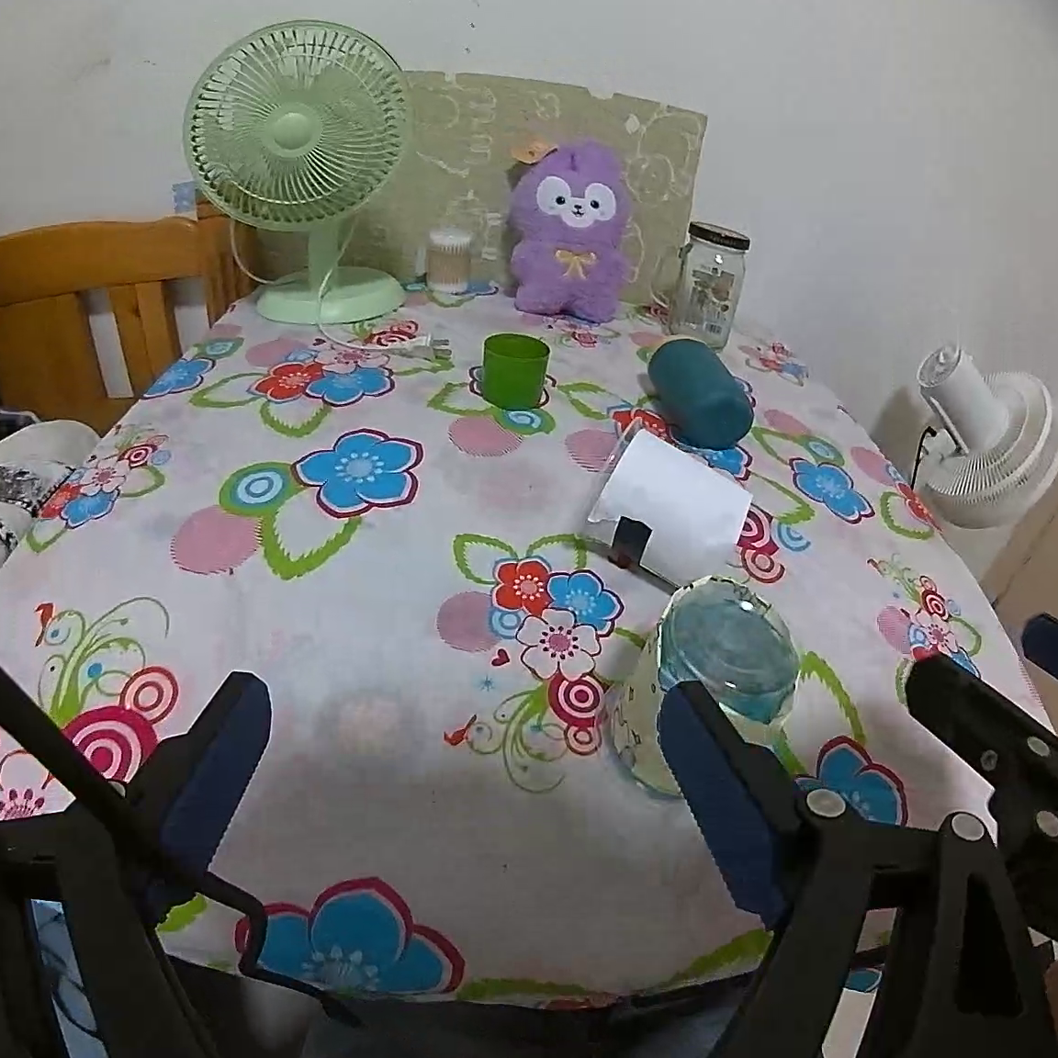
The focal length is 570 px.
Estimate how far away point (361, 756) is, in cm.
21.8
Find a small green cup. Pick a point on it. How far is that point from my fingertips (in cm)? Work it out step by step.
Where the fingertips would meet: at (459, 675), depth ≈ 13.1 cm
Small green cup: at (512, 374), depth ≈ 42.0 cm
Ahead = object depth - fingertip depth = 42.0 - 13.1 = 28.9 cm
Right of the fingertips ≈ 4.0 cm
Down from the fingertips ≈ -15.2 cm
Total distance = √(ahead² + right² + down²) = √(28.9² + 4.0² + (-15.2)²) = 32.9 cm
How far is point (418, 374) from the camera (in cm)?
47.8
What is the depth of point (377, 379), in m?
0.47
